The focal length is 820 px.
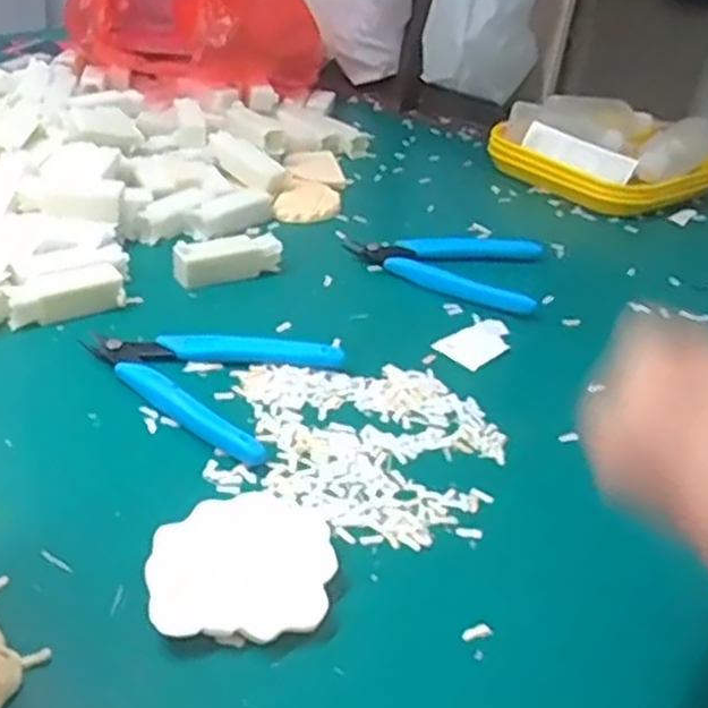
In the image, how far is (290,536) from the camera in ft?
0.97

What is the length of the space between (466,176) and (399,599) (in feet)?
1.44

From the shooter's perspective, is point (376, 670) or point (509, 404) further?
point (509, 404)

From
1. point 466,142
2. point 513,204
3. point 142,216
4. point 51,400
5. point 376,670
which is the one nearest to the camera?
point 376,670

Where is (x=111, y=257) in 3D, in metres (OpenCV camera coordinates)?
(-0.137, -0.054, 0.451)

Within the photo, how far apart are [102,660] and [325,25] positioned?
2.294 ft

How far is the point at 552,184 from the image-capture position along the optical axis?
24.67 inches

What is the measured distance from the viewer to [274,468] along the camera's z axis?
0.34 meters

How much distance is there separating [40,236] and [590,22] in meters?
0.87

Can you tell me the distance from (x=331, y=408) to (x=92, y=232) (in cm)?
19.4

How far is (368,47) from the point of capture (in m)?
0.79

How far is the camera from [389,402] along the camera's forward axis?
38.6cm

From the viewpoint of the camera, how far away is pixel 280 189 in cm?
57.5

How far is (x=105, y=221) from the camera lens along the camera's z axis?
480mm

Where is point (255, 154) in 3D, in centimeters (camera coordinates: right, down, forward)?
(-7.0, -14.1, 57.4)

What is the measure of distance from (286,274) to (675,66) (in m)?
0.81

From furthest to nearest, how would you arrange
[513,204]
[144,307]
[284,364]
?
[513,204], [144,307], [284,364]

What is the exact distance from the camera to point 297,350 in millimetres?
401

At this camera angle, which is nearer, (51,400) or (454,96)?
(51,400)

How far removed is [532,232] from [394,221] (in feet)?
0.32

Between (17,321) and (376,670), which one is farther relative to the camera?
(17,321)

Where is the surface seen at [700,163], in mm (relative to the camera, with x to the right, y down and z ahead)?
(257, -143, 639)

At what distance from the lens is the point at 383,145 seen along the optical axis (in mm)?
698
